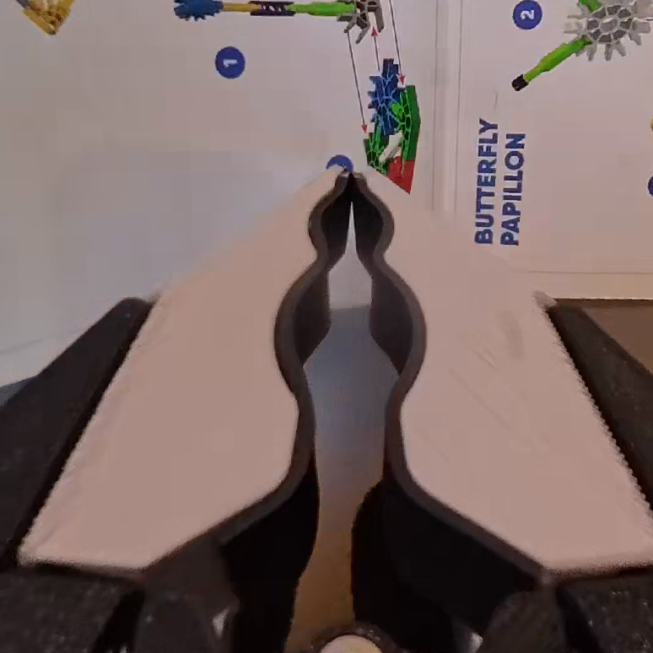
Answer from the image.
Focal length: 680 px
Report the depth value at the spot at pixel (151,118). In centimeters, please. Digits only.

14.1

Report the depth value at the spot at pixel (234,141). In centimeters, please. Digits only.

15.2

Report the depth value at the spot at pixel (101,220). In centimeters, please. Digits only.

14.1

